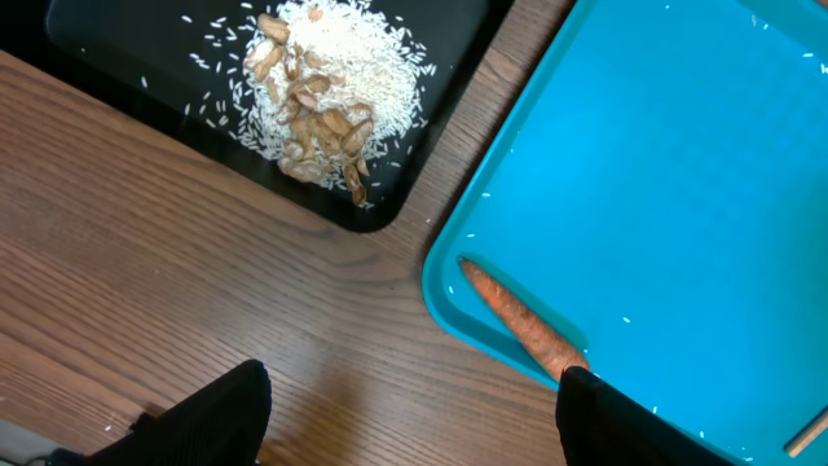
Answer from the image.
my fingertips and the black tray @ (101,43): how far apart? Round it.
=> ~0.31 metres
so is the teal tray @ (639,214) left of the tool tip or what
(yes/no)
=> no
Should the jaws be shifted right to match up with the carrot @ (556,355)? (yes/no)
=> yes
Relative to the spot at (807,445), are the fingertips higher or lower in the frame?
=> higher
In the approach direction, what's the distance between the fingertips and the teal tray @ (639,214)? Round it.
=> ~0.20 metres
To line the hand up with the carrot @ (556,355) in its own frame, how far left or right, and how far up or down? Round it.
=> 0.10 metres right, 0.13 metres down
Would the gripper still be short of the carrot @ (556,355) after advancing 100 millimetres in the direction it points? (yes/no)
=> yes
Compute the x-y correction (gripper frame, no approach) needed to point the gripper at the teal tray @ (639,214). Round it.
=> 0.16 metres right, 0.05 metres down
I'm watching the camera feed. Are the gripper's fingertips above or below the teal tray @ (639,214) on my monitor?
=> below
